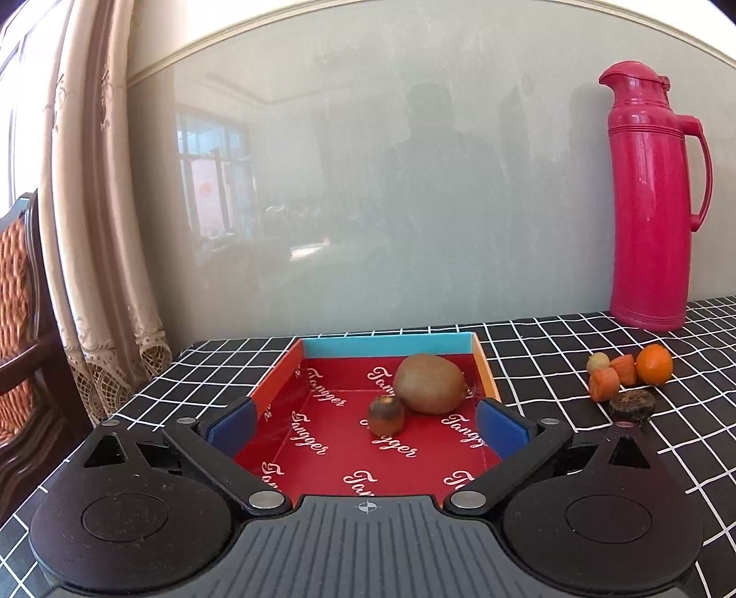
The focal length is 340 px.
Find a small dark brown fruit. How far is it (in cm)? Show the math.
Pixel: (387, 410)
Opposite edges: (367, 416), (404, 416)
Size in the image = 404 - 367 = 37 px
Physical size ~ 2.9 cm
Distance = focal length * physical size / size in the image = 340 * 2.9 / 37 = 26.6 cm
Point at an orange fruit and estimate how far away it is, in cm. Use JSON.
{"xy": [655, 360], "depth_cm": 24.5}
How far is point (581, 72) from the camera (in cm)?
36.3
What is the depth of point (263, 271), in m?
0.545
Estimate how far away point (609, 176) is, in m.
0.413
